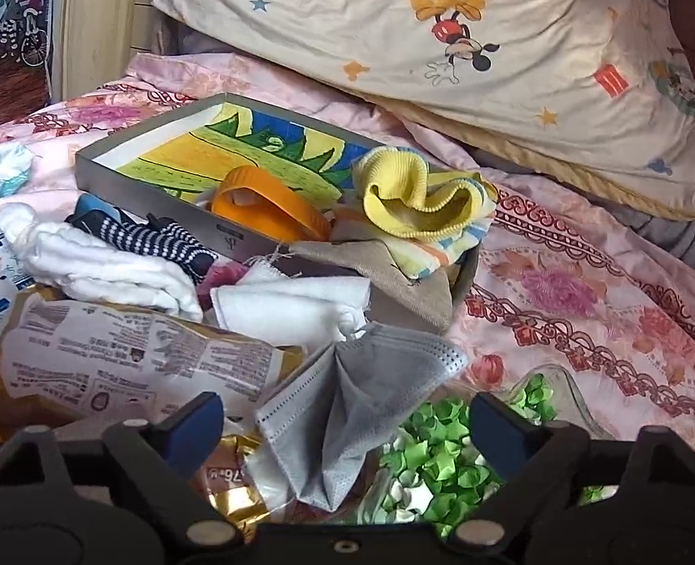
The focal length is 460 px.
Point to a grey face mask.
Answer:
(352, 406)

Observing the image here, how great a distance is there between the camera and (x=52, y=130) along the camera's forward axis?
0.52 m

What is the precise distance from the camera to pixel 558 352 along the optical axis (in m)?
0.40

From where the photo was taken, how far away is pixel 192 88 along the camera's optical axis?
25.01 inches

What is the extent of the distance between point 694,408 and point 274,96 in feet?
2.21

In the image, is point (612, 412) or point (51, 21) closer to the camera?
point (612, 412)

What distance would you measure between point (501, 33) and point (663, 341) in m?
0.46

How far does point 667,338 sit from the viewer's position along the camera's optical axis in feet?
1.45

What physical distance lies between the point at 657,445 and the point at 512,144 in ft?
1.82

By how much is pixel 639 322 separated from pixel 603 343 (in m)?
0.09

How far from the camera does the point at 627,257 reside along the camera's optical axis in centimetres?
52.8

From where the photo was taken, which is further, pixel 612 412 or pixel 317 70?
pixel 317 70

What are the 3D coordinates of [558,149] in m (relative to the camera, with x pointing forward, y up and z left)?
(0.530, 0.174, -0.271)

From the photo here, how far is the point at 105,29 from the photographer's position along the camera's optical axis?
3.370 ft

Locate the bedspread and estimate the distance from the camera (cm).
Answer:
(628, 314), 46.2 cm

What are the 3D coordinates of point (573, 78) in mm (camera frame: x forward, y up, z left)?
(526, 281, -304)

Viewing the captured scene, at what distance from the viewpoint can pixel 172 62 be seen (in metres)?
0.64

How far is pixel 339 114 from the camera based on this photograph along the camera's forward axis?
2.076 ft

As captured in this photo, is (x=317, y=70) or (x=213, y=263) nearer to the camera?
(x=213, y=263)
